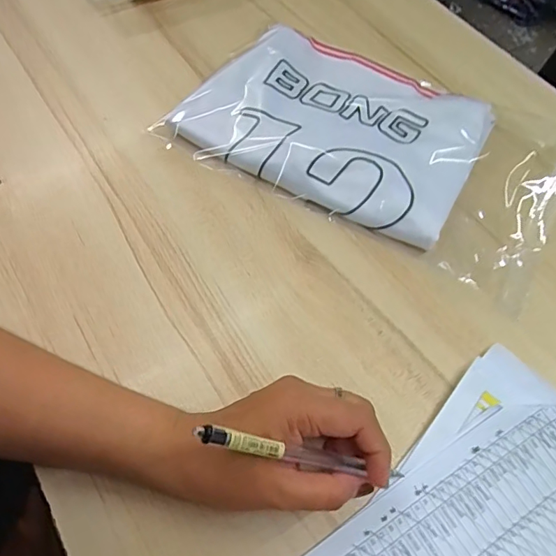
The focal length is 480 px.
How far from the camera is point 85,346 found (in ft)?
1.17

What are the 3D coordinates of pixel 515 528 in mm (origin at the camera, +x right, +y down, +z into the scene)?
(149, 157, 300)

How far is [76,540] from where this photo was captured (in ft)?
0.95

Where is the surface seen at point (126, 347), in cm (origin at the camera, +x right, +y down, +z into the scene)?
(-11.4, 5.2, 35.9)

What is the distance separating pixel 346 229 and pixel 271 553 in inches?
9.90

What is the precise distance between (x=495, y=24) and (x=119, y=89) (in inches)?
78.68

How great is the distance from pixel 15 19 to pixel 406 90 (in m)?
0.44

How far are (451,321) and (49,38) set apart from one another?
51.2cm

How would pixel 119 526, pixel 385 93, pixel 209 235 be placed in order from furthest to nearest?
pixel 385 93, pixel 209 235, pixel 119 526

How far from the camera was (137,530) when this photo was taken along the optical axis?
29.5cm

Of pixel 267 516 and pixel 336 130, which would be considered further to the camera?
pixel 336 130

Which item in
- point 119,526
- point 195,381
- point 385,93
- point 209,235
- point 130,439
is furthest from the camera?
point 385,93

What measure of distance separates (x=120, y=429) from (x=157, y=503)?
0.229 ft

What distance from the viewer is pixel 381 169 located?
41.4 centimetres

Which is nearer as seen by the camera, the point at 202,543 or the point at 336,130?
the point at 202,543

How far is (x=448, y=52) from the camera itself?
0.53m

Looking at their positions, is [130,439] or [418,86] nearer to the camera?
[130,439]

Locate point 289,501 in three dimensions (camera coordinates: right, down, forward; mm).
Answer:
(6, 119, 255)

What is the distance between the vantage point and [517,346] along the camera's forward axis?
36.5cm

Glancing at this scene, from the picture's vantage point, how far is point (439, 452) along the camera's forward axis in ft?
1.04

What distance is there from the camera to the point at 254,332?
367 millimetres

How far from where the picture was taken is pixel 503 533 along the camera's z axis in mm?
298

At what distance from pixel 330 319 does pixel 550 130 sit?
0.29 metres
